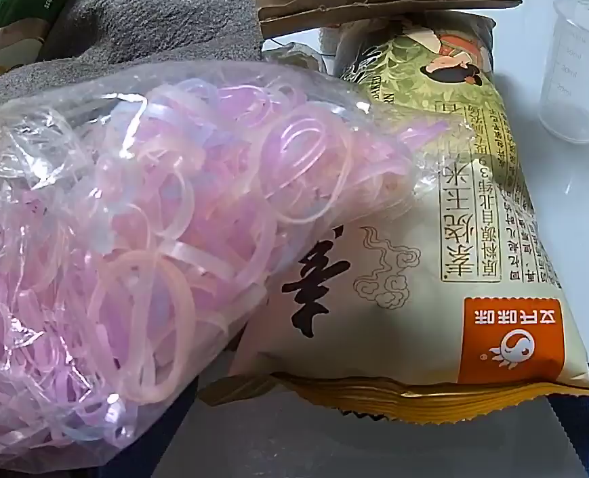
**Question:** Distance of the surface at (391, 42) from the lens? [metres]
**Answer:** around 0.116 metres

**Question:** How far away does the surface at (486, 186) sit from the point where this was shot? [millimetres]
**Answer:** around 78 millimetres

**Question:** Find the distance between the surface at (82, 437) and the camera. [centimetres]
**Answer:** around 5.8 centimetres

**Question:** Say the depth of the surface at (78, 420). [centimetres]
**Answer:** around 5.8 centimetres

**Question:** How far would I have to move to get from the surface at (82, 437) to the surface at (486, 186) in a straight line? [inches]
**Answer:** around 3.5 inches

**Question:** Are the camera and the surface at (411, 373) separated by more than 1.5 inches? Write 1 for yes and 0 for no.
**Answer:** 1

